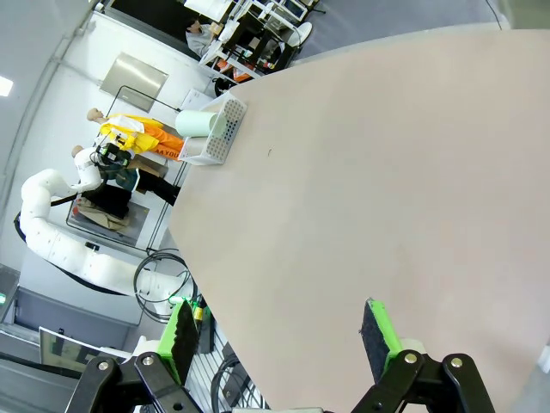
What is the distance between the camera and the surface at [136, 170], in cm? 334.4 centimetres
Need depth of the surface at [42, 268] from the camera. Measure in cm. 347.3 centimetres
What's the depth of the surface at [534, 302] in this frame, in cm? 18.9 centimetres
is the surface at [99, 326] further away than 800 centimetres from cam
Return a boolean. false
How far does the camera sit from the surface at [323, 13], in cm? 275.3 centimetres
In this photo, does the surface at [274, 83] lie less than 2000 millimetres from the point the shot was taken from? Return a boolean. true
